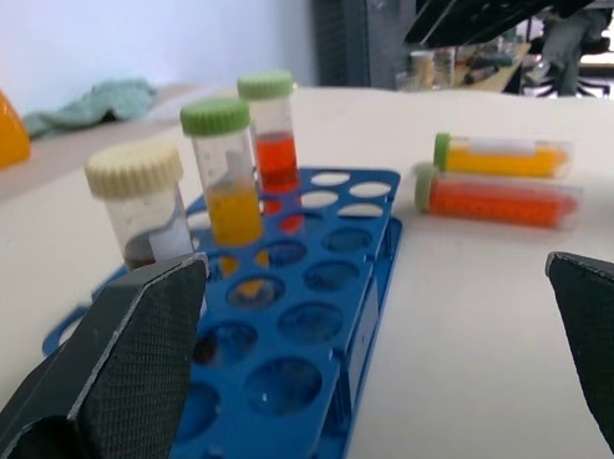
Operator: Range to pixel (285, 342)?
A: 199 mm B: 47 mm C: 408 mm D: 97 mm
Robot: A
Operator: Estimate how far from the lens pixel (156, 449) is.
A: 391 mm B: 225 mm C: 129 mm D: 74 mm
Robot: D
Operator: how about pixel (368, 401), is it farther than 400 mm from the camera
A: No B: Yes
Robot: A
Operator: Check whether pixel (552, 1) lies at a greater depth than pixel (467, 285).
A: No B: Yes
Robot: A
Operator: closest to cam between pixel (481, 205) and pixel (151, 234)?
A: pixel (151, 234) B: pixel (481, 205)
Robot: A
